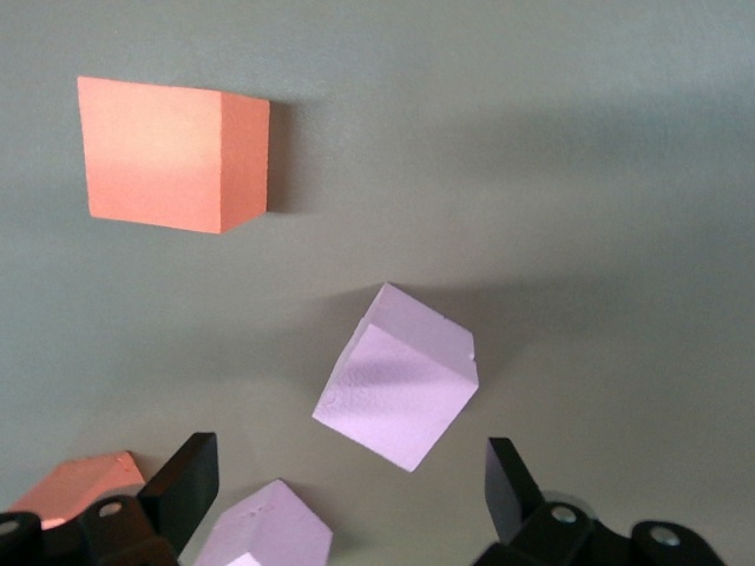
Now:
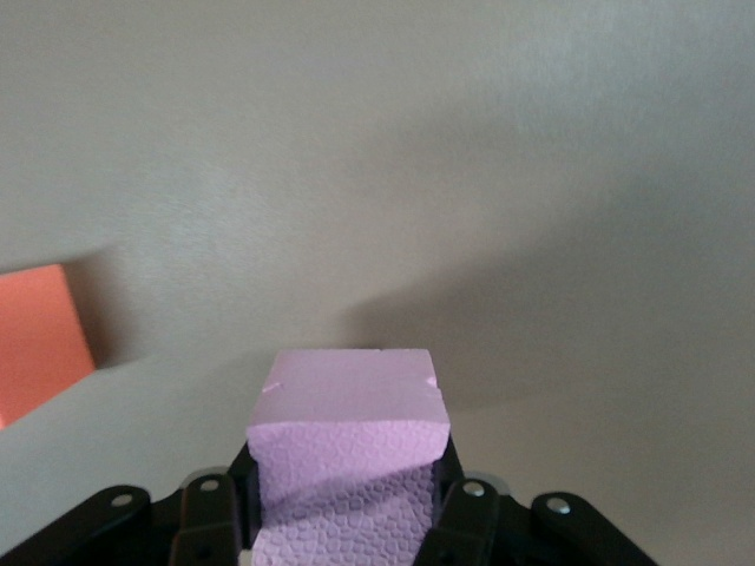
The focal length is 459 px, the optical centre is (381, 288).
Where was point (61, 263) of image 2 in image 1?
[271, 101]
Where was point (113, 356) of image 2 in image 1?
[286, 204]
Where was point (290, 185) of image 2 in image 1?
[509, 94]
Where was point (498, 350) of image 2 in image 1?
[629, 303]
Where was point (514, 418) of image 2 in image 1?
[617, 366]
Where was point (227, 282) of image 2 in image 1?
[415, 166]
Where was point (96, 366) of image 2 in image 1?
[268, 208]
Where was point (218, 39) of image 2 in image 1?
out of view
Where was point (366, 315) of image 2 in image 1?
[527, 235]
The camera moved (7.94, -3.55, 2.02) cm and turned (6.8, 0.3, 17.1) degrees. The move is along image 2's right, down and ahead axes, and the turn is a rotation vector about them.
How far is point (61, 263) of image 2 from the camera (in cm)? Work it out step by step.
Same point in image 1: (271, 101)
Lens distortion: small
Without the rotation = (271, 101) rotated by (-6.8, -0.3, -17.1) degrees = (232, 200)
Parallax in x = 232 - 61 = 171 px
Pixels from centre = 232 - 381 = -149 px
Depth = (focal length * move right - pixels from centre * move ahead) / parallax = (459 * 7.94 - (-149) * 2.02) / 171 = (3644.46 - (-300.98)) / 171 = 3945.44 / 171 = 23.1 cm
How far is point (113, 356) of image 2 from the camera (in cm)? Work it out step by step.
Same point in image 1: (286, 204)
Lens distortion: small
Without the rotation = (286, 204) rotated by (-6.8, -0.3, -17.1) degrees = (272, 290)
Parallax in x = 272 - 113 = 159 px
Pixels from centre = 272 - 381 = -109 px
Depth = (focal length * move right - pixels from centre * move ahead) / parallax = (459 * 7.94 - (-109) * 2.02) / 159 = (3644.46 - (-220.18)) / 159 = 3864.64 / 159 = 24.3 cm
